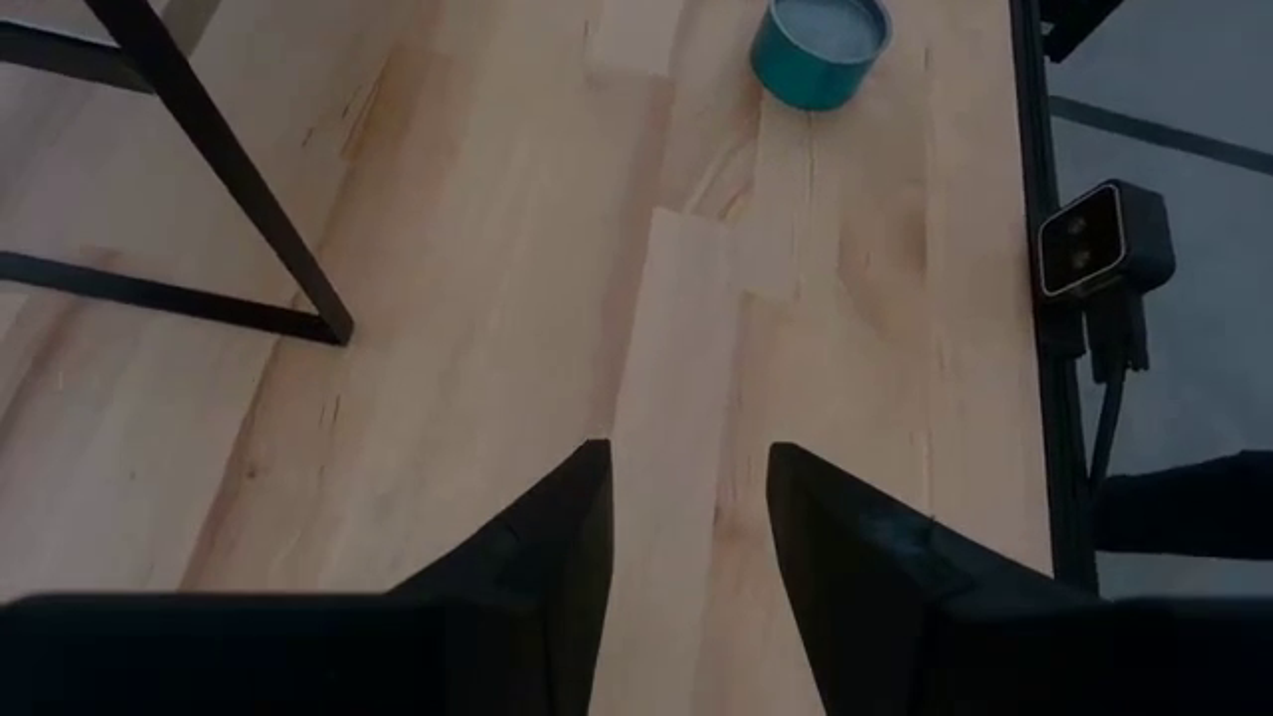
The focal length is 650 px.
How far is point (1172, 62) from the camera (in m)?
1.747
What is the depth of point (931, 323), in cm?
30.7
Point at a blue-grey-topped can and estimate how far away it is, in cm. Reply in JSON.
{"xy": [820, 42], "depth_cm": 32.6}
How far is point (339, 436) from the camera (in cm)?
24.5
